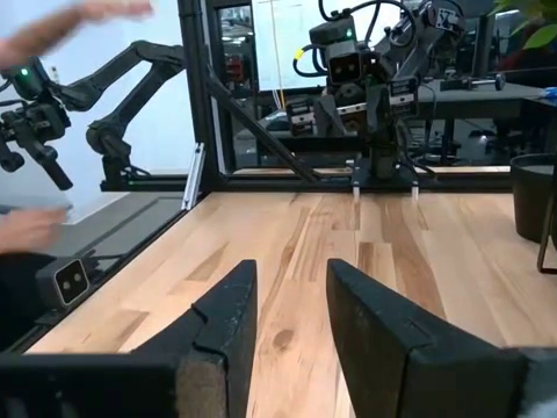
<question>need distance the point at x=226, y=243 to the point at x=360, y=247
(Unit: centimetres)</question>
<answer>19.8</answer>
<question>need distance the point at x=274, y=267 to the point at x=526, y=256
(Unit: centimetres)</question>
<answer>31.9</answer>
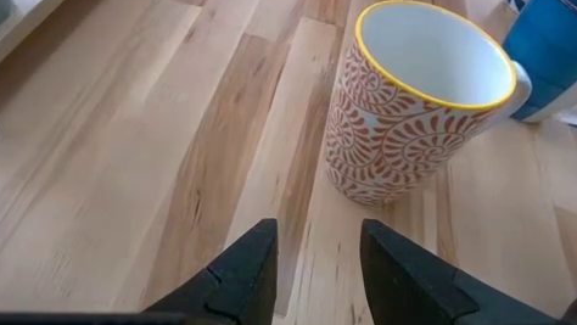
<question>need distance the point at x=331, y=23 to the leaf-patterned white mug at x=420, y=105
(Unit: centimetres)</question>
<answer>23.4</answer>
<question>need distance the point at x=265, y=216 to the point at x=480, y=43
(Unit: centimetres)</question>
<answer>16.0</answer>
